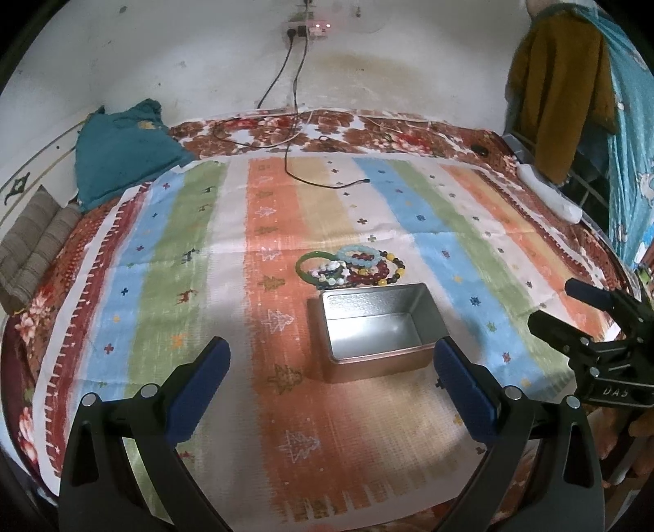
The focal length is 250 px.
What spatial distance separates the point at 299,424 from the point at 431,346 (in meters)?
0.167

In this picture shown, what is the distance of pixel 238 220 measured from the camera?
46.2cm

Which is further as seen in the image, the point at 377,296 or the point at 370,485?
the point at 377,296

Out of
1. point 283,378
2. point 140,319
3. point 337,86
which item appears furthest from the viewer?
point 337,86

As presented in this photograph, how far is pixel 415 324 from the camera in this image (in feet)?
1.076

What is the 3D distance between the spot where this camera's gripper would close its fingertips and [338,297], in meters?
0.168

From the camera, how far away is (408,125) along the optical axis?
92.7cm

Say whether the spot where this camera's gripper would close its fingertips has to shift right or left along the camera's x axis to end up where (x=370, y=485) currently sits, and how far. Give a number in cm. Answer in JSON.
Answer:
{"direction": "right", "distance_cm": 4.0}

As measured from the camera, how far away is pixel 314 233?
460 millimetres

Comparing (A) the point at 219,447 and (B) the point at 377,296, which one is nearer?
(A) the point at 219,447

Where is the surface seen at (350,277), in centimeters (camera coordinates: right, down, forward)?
(3.1, 1.1, 39.5)

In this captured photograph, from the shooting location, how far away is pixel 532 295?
0.403 m

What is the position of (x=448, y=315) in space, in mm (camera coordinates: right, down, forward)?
(181, 70, 355)

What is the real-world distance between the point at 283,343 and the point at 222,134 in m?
0.820

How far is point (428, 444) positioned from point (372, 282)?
25.3 centimetres

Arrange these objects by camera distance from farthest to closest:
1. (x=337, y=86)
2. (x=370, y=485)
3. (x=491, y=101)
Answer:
1. (x=491, y=101)
2. (x=337, y=86)
3. (x=370, y=485)

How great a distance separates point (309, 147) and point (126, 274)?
2.148 ft

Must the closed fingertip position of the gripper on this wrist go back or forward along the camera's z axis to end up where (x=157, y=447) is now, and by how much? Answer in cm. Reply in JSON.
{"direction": "back", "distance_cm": 8.5}

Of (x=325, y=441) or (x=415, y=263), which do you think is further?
(x=415, y=263)

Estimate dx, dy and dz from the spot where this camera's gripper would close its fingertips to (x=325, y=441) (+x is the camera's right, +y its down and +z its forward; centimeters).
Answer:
(-0.5, 14.6, 9.0)

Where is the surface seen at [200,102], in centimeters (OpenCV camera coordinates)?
(-53.8, -68.9, 76.4)

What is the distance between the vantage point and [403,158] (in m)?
0.783

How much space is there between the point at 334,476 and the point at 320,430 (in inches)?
2.20

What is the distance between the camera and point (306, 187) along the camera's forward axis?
570 mm

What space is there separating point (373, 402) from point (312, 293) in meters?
0.176

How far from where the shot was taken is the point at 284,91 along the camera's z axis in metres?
0.822

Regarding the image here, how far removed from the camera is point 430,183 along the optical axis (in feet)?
2.221
